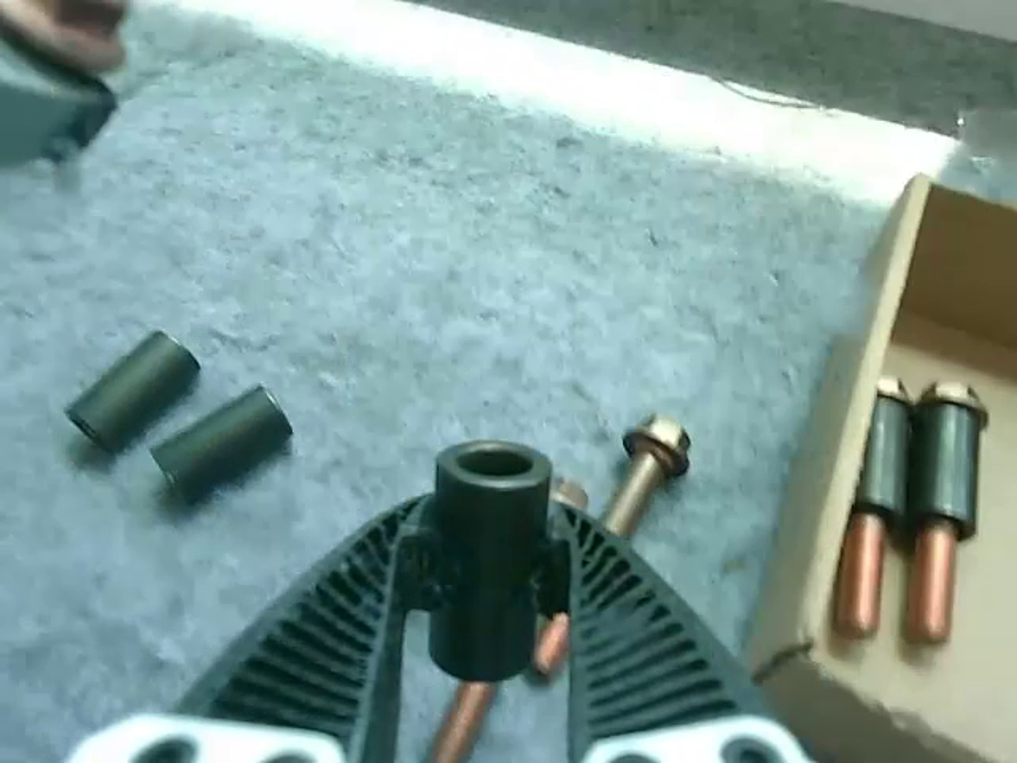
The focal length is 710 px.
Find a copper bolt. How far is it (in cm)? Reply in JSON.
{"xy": [933, 568], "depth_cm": 18.7}
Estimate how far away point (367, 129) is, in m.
0.301
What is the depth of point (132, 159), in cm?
28.3
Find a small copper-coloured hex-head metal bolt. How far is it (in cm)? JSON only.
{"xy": [951, 417], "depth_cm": 20.4}
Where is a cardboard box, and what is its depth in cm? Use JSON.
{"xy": [877, 700], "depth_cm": 13.2}
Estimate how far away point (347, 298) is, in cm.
24.7
